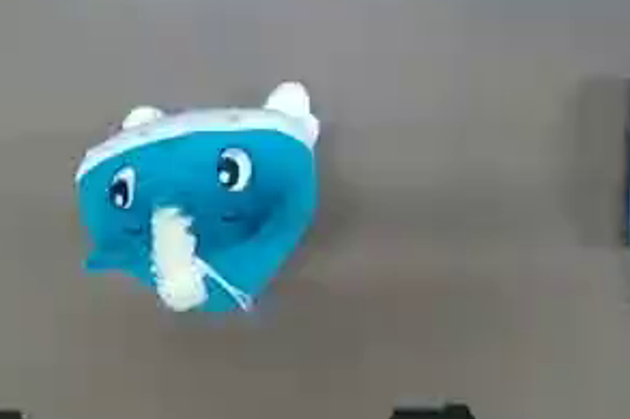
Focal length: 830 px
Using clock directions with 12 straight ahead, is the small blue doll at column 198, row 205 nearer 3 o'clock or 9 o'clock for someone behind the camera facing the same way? 9 o'clock.
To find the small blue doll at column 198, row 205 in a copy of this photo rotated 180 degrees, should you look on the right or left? Right.
